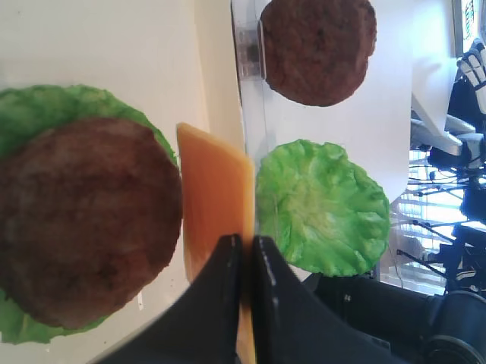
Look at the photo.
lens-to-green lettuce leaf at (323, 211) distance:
301 mm
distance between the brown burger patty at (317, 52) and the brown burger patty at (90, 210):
182 mm
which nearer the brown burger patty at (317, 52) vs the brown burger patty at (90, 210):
the brown burger patty at (90, 210)
